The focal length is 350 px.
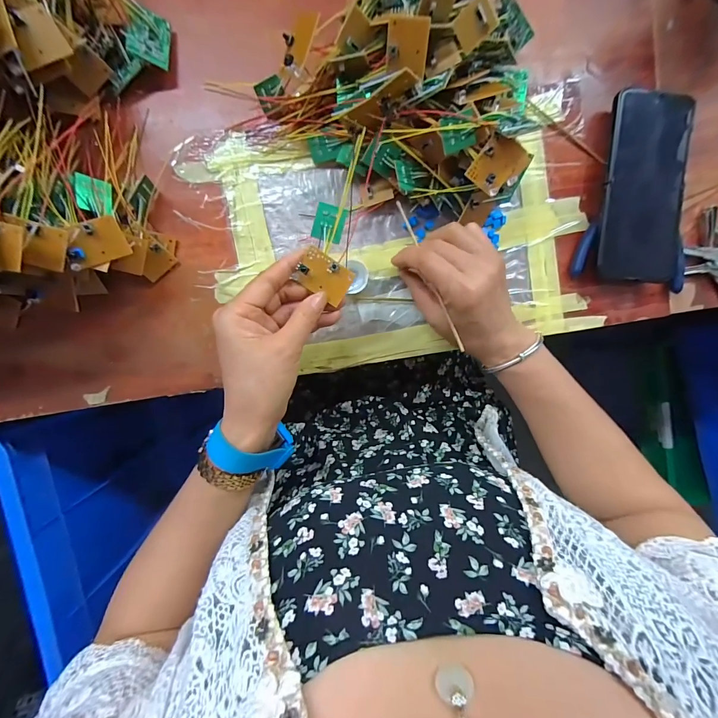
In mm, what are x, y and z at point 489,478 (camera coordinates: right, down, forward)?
(92, 84, 251)

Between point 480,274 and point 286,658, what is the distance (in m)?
0.262

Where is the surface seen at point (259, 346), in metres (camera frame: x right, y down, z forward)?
(-0.068, -0.009, 0.243)

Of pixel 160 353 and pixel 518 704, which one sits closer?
pixel 518 704

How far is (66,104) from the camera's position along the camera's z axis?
0.302 metres

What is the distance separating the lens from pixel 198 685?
0.531 ft

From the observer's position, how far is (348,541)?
0.206 meters

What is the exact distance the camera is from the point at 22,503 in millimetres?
356

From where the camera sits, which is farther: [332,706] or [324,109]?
[324,109]

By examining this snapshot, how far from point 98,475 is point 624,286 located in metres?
0.657

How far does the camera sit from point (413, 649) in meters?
0.163

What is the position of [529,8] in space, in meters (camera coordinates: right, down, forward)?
(0.167, -0.342, 0.345)

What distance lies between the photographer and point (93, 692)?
7.61 inches

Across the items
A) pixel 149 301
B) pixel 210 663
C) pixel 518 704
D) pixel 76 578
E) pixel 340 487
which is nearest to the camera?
pixel 518 704

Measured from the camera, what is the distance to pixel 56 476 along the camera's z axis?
0.402m

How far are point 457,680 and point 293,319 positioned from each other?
0.217 metres

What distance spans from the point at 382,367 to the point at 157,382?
239 millimetres

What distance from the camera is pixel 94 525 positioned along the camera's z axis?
0.438 m

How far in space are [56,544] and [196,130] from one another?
1.490ft

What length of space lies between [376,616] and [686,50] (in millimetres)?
582

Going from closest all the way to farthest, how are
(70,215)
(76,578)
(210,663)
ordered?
(210,663) → (70,215) → (76,578)

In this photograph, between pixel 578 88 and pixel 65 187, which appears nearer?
pixel 65 187

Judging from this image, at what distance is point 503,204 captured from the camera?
352 millimetres
